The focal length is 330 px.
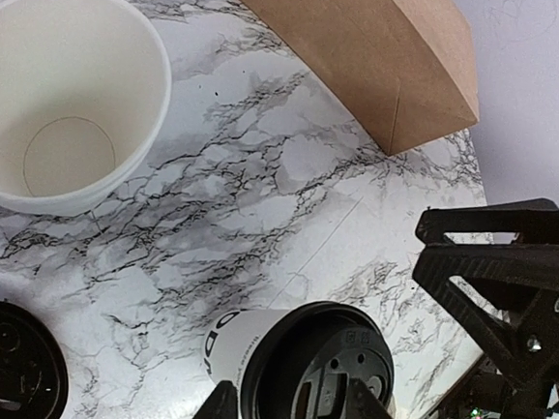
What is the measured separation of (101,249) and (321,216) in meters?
0.19

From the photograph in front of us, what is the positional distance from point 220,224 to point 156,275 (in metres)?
0.06

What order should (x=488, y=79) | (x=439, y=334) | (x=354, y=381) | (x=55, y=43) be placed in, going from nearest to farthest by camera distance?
1. (x=354, y=381)
2. (x=55, y=43)
3. (x=439, y=334)
4. (x=488, y=79)

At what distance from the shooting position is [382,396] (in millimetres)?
147

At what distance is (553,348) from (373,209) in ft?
0.83

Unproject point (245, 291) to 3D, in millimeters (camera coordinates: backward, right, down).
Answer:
(-246, -27, 63)

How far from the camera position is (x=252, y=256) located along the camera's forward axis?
25.5 centimetres

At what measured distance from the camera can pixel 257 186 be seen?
0.876ft

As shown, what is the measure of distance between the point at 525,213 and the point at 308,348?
0.408 feet

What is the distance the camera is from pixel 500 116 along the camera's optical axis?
1.673 feet

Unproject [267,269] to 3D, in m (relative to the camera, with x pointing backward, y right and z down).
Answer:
(-0.259, -0.010, 0.048)

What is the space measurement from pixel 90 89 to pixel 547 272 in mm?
228

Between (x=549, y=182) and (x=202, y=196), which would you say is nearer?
(x=202, y=196)

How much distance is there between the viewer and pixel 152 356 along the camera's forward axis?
0.20m

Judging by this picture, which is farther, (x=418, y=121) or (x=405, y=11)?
(x=418, y=121)

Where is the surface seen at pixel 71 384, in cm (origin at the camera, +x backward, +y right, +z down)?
(-16.6, -14.1, 11.5)

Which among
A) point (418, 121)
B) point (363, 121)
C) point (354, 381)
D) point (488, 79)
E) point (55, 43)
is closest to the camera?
point (354, 381)

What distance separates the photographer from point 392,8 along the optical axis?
23.0cm

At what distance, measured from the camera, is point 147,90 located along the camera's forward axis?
120mm

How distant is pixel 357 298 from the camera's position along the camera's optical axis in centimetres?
30.5

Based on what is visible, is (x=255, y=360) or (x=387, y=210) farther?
(x=387, y=210)

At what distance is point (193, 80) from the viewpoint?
25.2cm

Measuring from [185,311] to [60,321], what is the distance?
0.09 metres
